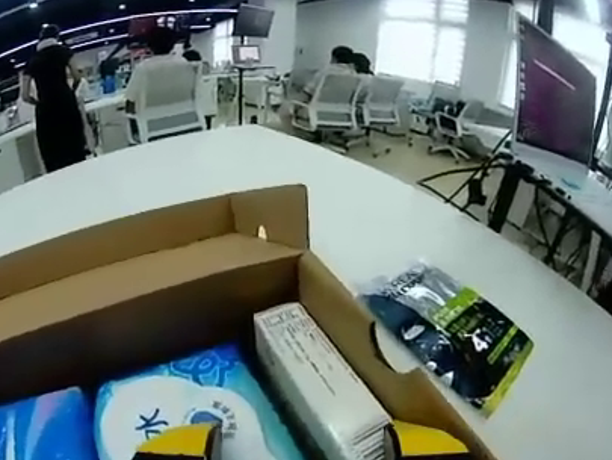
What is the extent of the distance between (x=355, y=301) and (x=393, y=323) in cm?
12.6

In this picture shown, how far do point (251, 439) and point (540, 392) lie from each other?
24.0cm

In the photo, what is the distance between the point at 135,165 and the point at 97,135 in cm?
244.7

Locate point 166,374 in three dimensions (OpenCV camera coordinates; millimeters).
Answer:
(-72, 72, 141)

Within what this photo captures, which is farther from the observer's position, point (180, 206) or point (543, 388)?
point (180, 206)

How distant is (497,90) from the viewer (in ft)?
11.459

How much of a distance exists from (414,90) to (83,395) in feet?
16.795

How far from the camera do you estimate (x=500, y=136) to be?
4.924 feet

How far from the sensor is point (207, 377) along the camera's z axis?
142mm

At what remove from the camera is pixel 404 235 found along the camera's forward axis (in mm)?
388

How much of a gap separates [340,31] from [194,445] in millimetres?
6158

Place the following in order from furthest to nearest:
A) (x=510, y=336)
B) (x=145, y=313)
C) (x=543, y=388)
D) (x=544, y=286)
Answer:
(x=544, y=286) > (x=510, y=336) > (x=543, y=388) > (x=145, y=313)

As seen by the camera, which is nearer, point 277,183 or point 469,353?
point 469,353

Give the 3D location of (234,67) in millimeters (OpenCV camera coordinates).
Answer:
(-715, -1738, 2993)

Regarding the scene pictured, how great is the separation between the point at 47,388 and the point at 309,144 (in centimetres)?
70.0

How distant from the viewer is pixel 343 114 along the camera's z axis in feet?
9.261

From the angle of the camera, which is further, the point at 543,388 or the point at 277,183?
the point at 277,183

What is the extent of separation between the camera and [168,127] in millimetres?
2010

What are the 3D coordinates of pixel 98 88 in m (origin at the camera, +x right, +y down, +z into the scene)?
(-3.274, -2.482, 4.032)

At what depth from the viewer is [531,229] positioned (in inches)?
84.91

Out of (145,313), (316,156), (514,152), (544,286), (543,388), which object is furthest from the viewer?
(316,156)

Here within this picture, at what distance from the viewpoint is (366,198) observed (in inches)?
18.78

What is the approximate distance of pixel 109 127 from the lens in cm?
231.9
